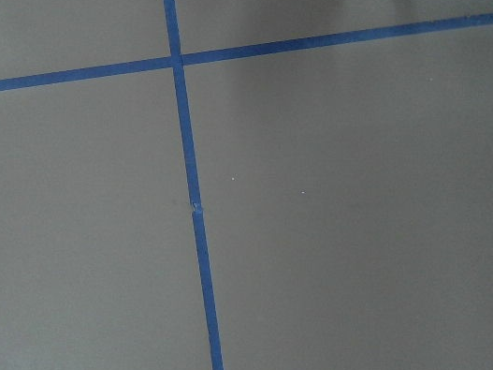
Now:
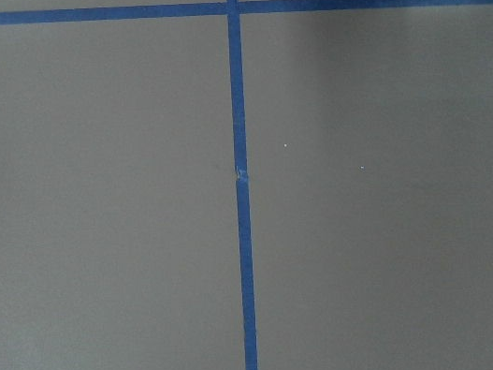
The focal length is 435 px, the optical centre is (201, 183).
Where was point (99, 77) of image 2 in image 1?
[65, 132]
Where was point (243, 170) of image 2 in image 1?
[198, 204]
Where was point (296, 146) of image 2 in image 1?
[242, 178]
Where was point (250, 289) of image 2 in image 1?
[212, 307]
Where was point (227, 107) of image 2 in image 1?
[179, 149]
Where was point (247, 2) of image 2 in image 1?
[189, 54]
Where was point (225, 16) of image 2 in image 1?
[171, 69]
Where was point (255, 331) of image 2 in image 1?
[220, 343]
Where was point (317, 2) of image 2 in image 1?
[251, 48]
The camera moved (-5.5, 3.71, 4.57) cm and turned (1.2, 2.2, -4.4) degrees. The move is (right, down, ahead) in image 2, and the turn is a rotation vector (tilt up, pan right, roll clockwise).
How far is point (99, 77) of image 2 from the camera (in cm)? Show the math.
Match in image 1: (65, 132)
Lens distortion: small
Without the rotation = (65, 132) rotated by (-1.2, -2.2, 4.4) degrees = (51, 130)
Disparity in y = 130 - 77 = 53 px
Pixels from centre = 130 - 183 = -53 px
Depth = (focal length * move down - pixels from centre * move ahead) / disparity = (435 * 3.71 - (-53) * 4.57) / 53 = (1613.85 - (-242.21)) / 53 = 1856.06 / 53 = 35.0 cm
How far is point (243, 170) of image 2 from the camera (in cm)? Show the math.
Match in image 1: (198, 204)
Lens distortion: small
Without the rotation = (198, 204) rotated by (-1.2, -2.2, 4.4) degrees = (179, 212)
Disparity in x = 179 - 243 = -64 px
Pixels from centre = 179 - 201 = -22 px
Depth = (focal length * move right - pixels from centre * move ahead) / disparity = (435 * (-5.5) - (-22) * 4.57) / (-64) = (-2392.5 - (-100.54)) / (-64) = -2291.96 / (-64) = 35.8 cm
